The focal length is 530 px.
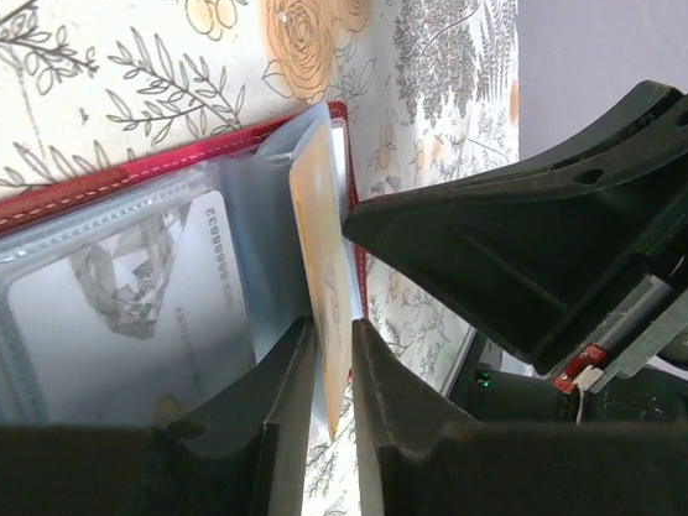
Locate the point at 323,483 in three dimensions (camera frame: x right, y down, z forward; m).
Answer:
(-0.008, 0.089, 0.210)

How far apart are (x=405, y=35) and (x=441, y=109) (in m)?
0.07

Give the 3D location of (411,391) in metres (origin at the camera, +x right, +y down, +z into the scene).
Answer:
(0.012, 0.023, 0.092)

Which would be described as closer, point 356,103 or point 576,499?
point 576,499

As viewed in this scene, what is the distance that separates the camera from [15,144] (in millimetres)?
92

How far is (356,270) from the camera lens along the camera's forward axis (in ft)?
0.69

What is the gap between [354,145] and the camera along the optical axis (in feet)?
0.68

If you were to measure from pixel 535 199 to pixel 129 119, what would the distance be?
120mm

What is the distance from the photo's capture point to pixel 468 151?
36.0 cm

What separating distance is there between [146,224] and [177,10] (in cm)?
5.3

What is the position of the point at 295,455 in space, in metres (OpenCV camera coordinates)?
(-0.008, 0.033, 0.089)

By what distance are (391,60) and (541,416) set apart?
249mm

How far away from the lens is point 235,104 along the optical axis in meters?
0.14

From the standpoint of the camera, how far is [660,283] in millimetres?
163

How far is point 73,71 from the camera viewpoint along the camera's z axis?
0.10 meters

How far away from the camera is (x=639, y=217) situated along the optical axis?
0.17 m

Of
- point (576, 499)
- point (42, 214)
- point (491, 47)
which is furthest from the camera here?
point (491, 47)

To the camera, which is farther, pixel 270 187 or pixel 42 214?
pixel 270 187

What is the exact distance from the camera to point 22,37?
0.09 m

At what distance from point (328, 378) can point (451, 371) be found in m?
0.23

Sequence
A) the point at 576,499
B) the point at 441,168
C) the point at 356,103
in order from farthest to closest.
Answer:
the point at 441,168, the point at 356,103, the point at 576,499

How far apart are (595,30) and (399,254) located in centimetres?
44.0

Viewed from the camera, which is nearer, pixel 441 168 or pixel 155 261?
pixel 155 261
